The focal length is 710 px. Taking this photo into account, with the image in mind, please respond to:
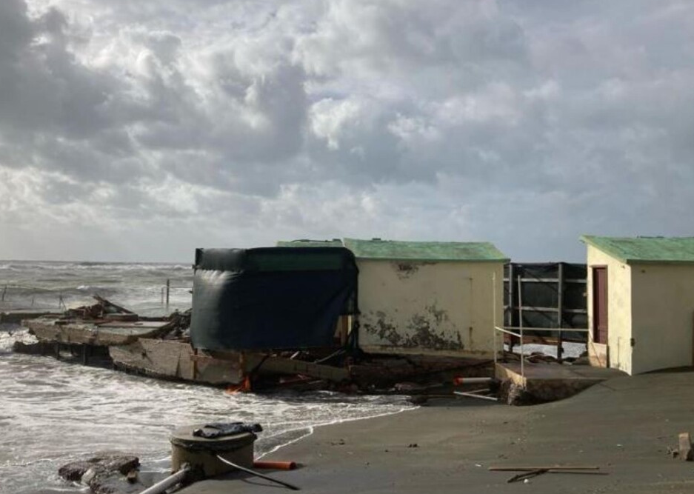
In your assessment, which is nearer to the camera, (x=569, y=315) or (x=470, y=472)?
(x=470, y=472)

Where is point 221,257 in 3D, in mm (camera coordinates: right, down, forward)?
(-2968, 249, 16754)

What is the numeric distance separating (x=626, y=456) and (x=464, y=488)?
2.22 m

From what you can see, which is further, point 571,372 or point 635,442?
point 571,372

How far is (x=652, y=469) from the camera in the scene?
7.37 meters

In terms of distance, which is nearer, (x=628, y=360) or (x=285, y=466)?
(x=285, y=466)

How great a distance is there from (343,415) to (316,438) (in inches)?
96.0

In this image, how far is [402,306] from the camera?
56.8ft

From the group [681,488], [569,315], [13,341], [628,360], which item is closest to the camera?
[681,488]

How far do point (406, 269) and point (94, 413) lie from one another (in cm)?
781

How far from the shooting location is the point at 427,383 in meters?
16.4

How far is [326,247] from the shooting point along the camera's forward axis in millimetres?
17088

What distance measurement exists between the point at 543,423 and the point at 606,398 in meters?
1.66

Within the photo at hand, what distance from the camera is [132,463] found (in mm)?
8709

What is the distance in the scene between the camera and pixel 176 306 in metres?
42.7

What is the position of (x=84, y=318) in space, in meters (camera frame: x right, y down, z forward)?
(-9.05, 2.49, 24.30)

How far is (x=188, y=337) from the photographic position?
18682mm

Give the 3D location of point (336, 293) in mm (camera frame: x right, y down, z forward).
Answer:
(-250, 1114, 16920)

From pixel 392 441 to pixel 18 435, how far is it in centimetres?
600

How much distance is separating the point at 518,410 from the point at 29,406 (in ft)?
30.9

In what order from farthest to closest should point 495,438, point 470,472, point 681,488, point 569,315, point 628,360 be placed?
point 569,315
point 628,360
point 495,438
point 470,472
point 681,488

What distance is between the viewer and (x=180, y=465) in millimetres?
8314

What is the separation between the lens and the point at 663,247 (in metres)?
15.0
